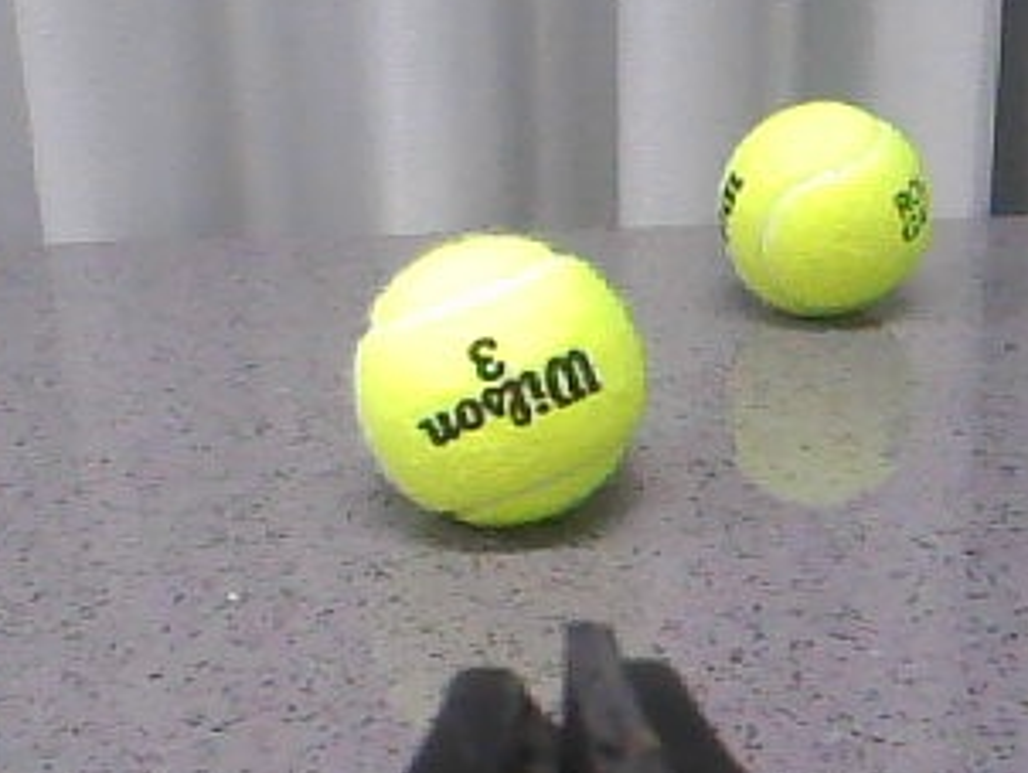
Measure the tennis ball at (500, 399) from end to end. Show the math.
True size: about 6.7 cm
Opposite edges: (500, 236), (500, 526)
Size in pixels = 526 - 236 = 290 px
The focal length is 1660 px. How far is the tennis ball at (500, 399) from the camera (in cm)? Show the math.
Depth = focal length * true size / size in pixels = 1660 * 6.7 / 290 = 38.4 cm
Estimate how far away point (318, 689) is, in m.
0.328
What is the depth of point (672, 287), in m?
0.586
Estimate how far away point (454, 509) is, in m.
0.381
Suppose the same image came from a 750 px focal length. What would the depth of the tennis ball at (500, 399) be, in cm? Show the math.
Depth = focal length * true size / size in pixels = 750 * 6.7 / 290 = 17.3 cm
